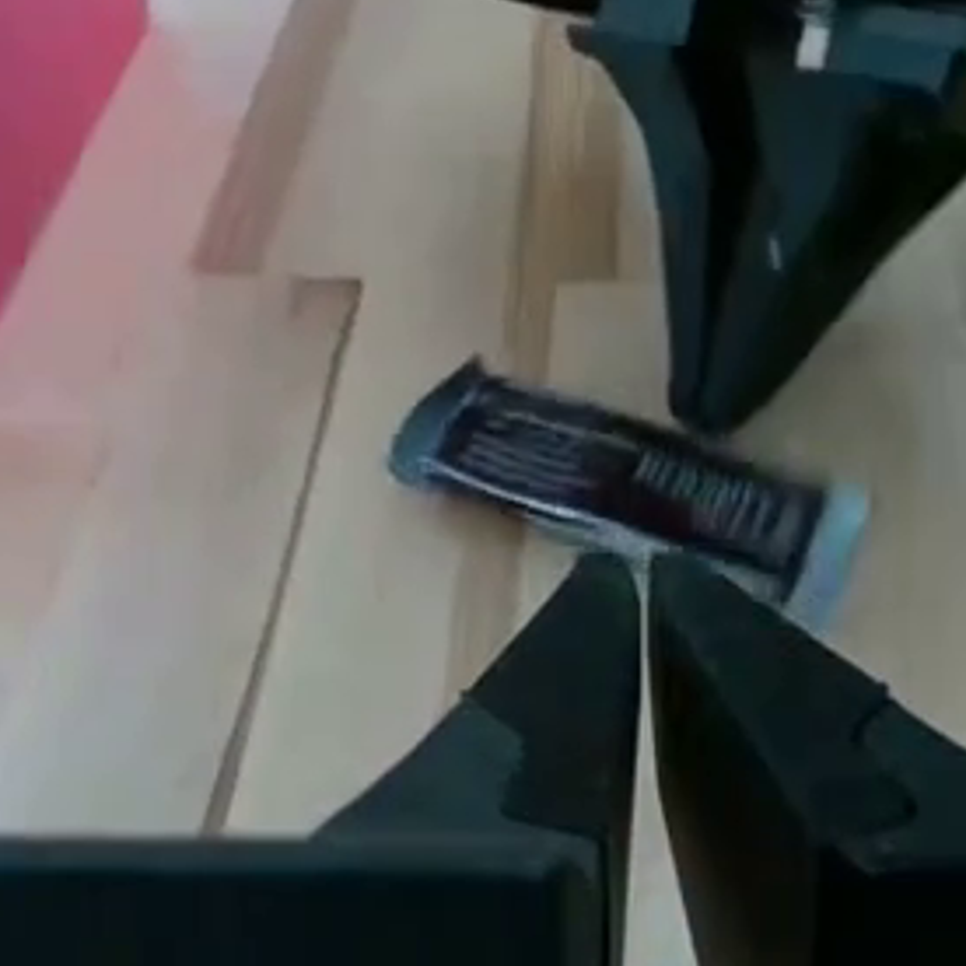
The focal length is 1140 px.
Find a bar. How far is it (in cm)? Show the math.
Location: (628, 491)
Endpoints: (416, 408), (853, 566)
Span in the image = √((853 - 416)² + (566 - 408)²) = 465 px
True span ≈ 8.7 cm
Depth = focal length · true span / span in the image = 1140 · 8.7 / 465 = 21.3 cm
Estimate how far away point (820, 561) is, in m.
0.198
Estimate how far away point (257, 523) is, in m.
0.219
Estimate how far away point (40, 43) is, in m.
0.264
